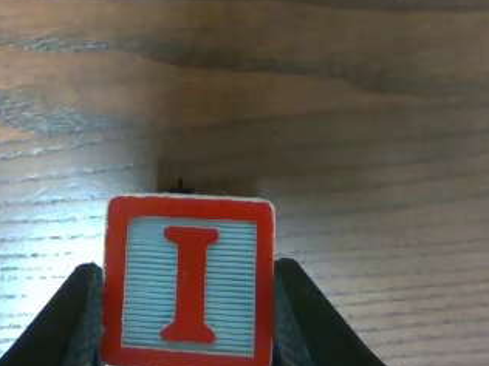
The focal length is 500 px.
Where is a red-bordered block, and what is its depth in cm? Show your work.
Location: (191, 243)
Edge pixels: (105, 281), (271, 288)
Size in the image = √((271 - 105)² + (288 - 281)²) = 166 px
Physical size ≈ 2.8 cm
Distance = focal length · physical size / size in the image = 500 · 2.8 / 166 = 8.4 cm
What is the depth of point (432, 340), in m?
0.129
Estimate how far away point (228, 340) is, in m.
0.081
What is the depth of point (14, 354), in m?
0.065
